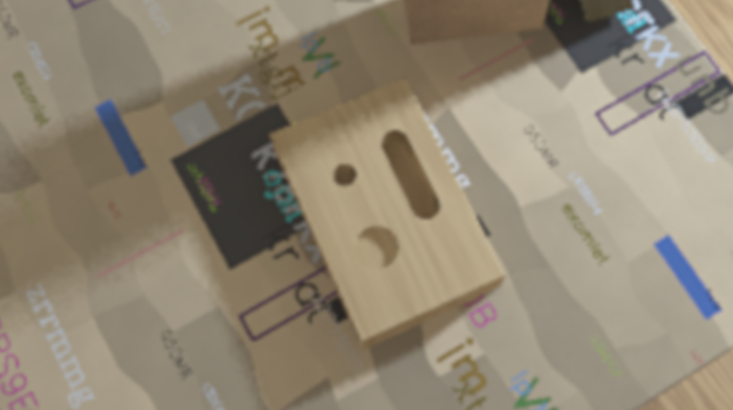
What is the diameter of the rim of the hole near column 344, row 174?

0.7 in

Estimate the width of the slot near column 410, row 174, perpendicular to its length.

0.8 in

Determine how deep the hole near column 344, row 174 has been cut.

0.6 in

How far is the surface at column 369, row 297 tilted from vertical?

90 deg

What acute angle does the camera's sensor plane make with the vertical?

73 deg

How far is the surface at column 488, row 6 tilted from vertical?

0 deg

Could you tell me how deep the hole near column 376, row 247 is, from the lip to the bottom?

0.2 in

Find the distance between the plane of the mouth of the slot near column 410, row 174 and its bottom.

0.9 in

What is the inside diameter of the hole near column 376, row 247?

1.2 in

